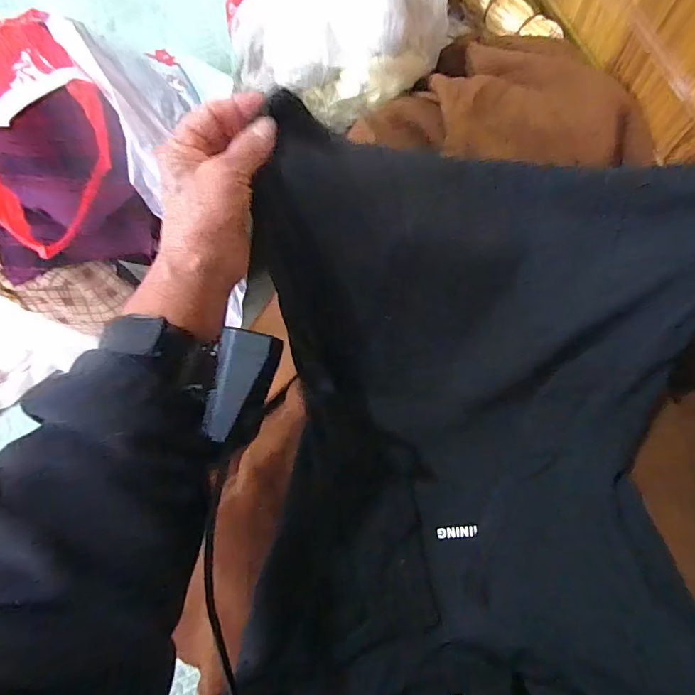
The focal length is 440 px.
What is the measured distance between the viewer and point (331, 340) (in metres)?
0.369

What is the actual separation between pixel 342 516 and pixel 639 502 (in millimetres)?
249

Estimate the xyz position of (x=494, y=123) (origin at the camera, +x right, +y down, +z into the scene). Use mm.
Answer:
(158, -232, 460)

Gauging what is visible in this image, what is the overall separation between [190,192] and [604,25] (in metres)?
0.507

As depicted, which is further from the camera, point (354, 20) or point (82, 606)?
point (354, 20)

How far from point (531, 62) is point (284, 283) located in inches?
15.69

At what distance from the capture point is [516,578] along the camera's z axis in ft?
1.178

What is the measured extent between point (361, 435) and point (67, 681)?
0.234 m

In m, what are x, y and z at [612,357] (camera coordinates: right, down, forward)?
(0.245, 0.010, 0.373)

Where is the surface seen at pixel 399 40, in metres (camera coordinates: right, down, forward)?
(0.057, -0.304, 0.457)

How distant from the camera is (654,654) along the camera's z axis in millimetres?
284

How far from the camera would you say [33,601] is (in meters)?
0.199

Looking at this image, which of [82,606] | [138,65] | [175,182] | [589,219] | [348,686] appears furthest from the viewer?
[138,65]

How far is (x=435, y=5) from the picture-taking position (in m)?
0.484

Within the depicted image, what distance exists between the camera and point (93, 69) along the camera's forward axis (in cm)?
35.7

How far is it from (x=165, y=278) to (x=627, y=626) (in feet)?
1.341

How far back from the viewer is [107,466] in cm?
22.6

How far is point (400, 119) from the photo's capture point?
1.518ft

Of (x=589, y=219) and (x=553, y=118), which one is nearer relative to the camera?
(x=589, y=219)

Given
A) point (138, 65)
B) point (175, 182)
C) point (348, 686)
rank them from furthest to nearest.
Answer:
point (138, 65), point (348, 686), point (175, 182)

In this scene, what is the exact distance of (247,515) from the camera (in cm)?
36.8

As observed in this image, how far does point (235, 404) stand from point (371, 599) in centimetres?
20.8

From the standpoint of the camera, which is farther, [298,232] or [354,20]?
[354,20]
